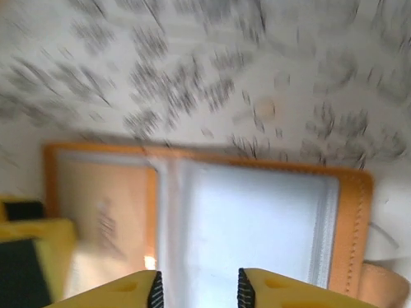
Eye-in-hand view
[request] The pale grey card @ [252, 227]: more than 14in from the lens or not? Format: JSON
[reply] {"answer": false}
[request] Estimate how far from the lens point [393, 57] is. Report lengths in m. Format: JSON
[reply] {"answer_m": 0.123}
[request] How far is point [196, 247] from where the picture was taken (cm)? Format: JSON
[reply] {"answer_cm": 16.1}
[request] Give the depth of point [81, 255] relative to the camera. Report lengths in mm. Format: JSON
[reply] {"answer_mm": 182}
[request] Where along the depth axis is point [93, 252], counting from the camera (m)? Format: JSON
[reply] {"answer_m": 0.178}
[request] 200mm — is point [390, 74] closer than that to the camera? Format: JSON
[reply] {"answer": true}
